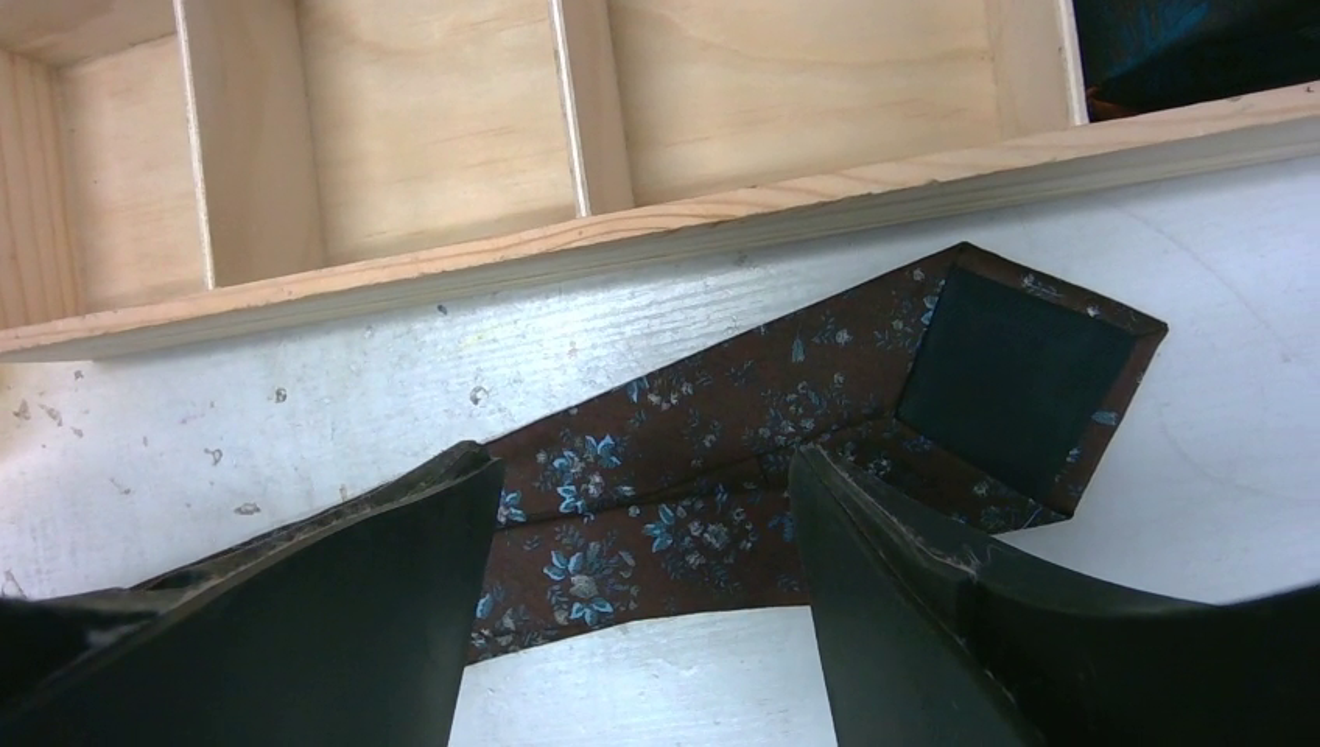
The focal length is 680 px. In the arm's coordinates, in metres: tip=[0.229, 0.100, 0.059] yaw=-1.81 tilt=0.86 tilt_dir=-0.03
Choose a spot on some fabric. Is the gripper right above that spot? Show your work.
Fabric: pixel (643, 533)
Spot straight below the gripper: (687, 426)
Offset right in the image ≈ -0.011 m
Offset up in the image ≈ -0.030 m
Image right, in the arm's axes = (cos(yaw), sin(yaw)) = (cos(-1.81), sin(-1.81)) = (-0.237, -0.972)
Image up, in the arm's axes = (-sin(yaw), cos(yaw)) = (0.972, -0.237)
Move = offset right · image right + offset up · image up = -0.011 · (-0.237, -0.972) + (-0.030) · (0.972, -0.237) = (-0.027, 0.018) m
Goal = tip + move = (0.229, 0.100) + (-0.027, 0.018) = (0.202, 0.118) m
Distance to move = √((-0.027)² + 0.018²) = 0.032 m
Lined up (within 0.02 m)? 0.032 ≥ 0.02, so no
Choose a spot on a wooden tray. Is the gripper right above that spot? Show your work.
Wooden tray: pixel (287, 162)
Spot straight below the gripper: (687, 426)
Offset right in the image ≈ -0.130 m
Offset up in the image ≈ 0.084 m
Image right, in the arm's axes = (cos(yaw), sin(yaw)) = (cos(-1.81), sin(-1.81)) = (-0.237, -0.972)
Image up, in the arm's axes = (-sin(yaw), cos(yaw)) = (0.972, -0.237)
Move = offset right · image right + offset up · image up = -0.130 · (-0.237, -0.972) + 0.084 · (0.972, -0.237) = (0.112, 0.106) m
Goal = tip + move = (0.229, 0.100) + (0.112, 0.106) = (0.341, 0.206) m
Distance to move = √(0.112² + 0.106²) = 0.154 m
Lined up (within 0.02 m)? 0.154 ≥ 0.02, so no
